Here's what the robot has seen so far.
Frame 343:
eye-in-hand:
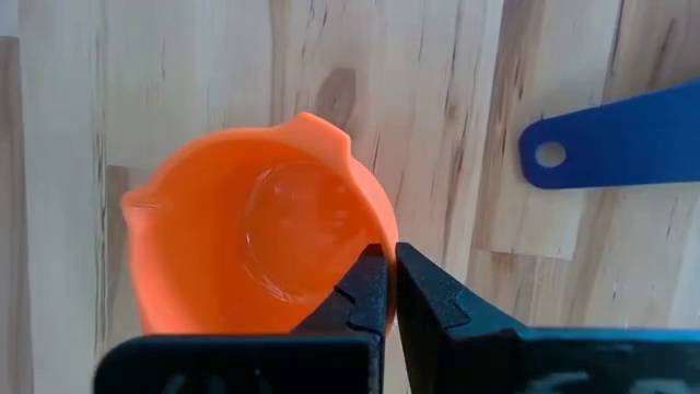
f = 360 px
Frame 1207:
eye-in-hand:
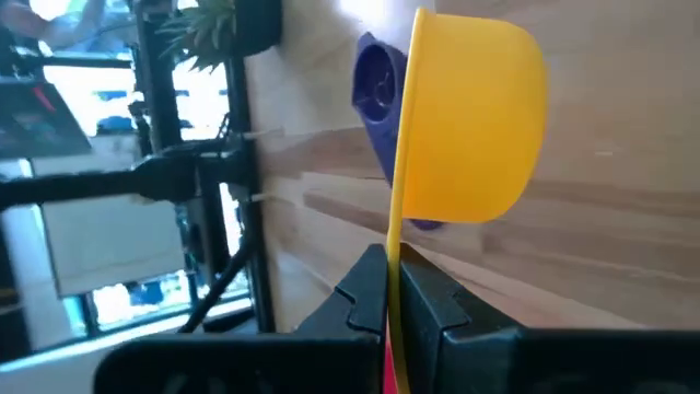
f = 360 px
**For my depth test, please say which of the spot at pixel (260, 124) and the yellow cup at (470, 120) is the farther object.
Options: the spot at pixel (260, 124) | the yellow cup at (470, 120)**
the spot at pixel (260, 124)

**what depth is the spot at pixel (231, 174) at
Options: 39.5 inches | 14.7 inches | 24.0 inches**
24.0 inches

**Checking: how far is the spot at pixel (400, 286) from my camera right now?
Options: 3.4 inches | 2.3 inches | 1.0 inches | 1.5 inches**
3.4 inches

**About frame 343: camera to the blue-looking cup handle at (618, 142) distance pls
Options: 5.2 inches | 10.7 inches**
5.2 inches

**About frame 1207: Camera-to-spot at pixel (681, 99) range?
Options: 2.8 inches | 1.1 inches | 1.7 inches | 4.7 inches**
4.7 inches

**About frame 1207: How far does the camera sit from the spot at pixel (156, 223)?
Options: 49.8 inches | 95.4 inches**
95.4 inches

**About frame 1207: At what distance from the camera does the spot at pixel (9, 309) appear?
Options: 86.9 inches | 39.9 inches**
86.9 inches

